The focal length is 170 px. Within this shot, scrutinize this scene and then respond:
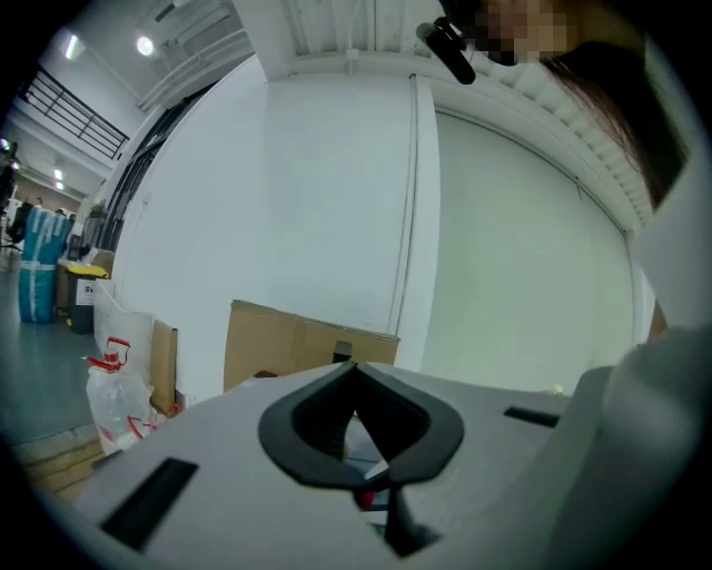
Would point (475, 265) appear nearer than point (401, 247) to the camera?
No

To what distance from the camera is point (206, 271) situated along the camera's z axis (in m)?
0.59

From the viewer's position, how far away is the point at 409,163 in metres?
0.62

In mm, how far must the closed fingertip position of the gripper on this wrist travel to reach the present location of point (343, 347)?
304

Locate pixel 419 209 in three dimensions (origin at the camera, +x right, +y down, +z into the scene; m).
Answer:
(0.240, -0.266, 0.558)

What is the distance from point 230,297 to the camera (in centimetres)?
57.1

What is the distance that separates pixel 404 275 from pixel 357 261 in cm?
16.5

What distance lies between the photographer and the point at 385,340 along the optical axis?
49.4 cm

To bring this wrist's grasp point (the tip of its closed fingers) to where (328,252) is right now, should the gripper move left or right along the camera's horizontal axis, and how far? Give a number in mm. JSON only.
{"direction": "left", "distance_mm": 97}

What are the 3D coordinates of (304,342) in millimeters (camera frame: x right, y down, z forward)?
(-160, 192, 509)

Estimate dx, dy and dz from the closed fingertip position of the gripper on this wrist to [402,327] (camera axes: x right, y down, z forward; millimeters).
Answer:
(144, 89, 398)

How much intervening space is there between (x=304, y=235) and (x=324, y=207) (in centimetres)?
13.3

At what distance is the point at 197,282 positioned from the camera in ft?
1.94

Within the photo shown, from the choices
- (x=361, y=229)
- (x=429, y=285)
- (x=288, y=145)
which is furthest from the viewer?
(x=288, y=145)

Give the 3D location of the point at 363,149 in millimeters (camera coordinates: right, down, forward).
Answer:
(41, -599, 636)

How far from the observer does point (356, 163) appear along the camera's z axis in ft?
2.05

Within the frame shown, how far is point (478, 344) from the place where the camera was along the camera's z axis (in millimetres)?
684

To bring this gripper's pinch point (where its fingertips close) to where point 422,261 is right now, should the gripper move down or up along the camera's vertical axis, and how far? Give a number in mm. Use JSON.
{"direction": "up", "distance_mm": 126}

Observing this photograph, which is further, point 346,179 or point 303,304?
point 346,179

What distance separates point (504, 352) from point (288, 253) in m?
1.14

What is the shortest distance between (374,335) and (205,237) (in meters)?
0.86

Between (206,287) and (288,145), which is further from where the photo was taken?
(288,145)

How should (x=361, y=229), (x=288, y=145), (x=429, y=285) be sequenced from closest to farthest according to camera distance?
(x=429, y=285)
(x=361, y=229)
(x=288, y=145)

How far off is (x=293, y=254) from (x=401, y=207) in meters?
0.44

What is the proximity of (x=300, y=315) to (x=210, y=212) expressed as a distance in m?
0.70

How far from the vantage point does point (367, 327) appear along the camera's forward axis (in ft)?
1.75

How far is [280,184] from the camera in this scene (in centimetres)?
62.9
